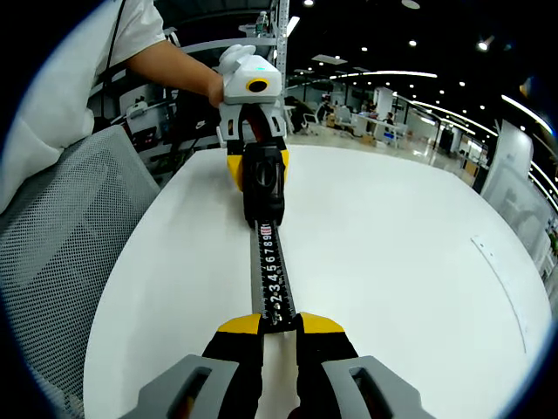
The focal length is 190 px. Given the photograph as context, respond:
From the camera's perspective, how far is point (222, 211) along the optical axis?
0.802 ft

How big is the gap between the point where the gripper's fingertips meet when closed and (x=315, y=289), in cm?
4.1

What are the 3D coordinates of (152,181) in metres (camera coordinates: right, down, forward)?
(-0.246, -0.077, 0.283)

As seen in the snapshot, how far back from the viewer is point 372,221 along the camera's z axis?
24.2 centimetres

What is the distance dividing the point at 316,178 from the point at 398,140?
4991 mm

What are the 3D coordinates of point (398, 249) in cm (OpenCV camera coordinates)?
(14.7, 3.5, 19.9)

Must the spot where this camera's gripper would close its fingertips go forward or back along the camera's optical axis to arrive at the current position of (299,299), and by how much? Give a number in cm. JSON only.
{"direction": "forward", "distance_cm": 2.3}

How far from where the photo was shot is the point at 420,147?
3694 mm

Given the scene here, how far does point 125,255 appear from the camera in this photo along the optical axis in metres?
0.165

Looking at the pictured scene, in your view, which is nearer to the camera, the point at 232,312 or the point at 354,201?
the point at 232,312

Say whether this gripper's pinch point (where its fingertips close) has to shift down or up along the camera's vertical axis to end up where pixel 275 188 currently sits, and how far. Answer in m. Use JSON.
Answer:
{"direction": "up", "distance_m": 0.096}

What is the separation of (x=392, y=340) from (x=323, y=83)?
6.233 m

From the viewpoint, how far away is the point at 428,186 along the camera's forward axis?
389 mm

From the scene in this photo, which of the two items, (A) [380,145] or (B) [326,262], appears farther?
(A) [380,145]

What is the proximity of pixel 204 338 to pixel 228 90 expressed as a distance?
0.267 meters

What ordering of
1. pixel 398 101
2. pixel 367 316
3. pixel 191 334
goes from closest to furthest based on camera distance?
pixel 191 334, pixel 367 316, pixel 398 101

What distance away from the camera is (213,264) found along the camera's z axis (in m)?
0.172

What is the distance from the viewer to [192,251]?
0.183 metres

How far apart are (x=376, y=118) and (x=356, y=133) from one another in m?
0.948

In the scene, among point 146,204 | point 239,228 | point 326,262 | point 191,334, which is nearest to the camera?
point 191,334

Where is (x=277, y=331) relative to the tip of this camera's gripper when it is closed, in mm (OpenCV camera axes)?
(-7, 11, -17)

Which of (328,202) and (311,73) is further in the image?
(311,73)

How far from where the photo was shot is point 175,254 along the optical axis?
0.583 ft

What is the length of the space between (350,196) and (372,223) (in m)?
0.073

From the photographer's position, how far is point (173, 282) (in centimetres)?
14.9

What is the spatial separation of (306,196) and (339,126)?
499.4 cm

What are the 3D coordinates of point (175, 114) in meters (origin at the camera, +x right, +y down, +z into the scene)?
(-0.651, -0.657, 0.860)
